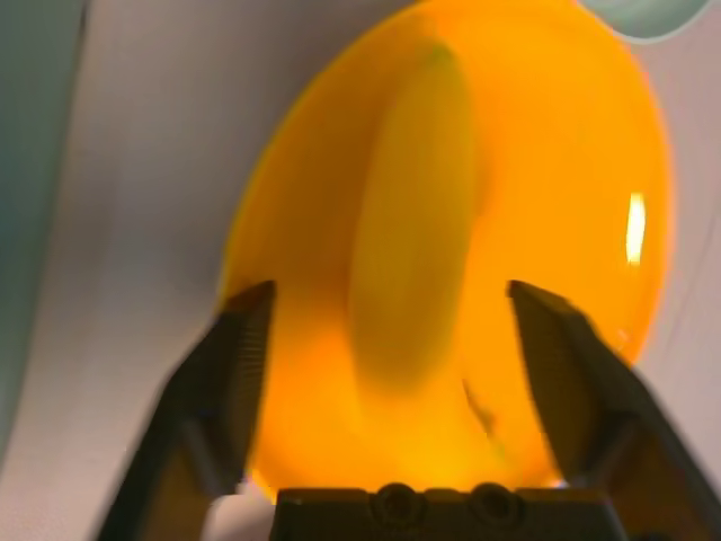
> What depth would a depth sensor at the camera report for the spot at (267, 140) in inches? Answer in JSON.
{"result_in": 4.5}
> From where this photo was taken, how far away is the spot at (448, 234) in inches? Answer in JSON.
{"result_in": 4.9}
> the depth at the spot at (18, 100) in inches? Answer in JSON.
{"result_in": 3.5}
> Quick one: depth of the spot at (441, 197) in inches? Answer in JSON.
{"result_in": 4.8}
